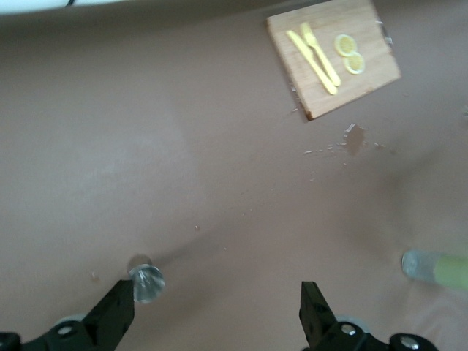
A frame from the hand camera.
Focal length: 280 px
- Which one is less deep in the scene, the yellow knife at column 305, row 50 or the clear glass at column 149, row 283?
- The clear glass.
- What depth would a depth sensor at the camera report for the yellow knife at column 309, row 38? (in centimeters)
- 63.1cm.
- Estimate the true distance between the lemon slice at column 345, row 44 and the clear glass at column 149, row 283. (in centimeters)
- 67.2cm.
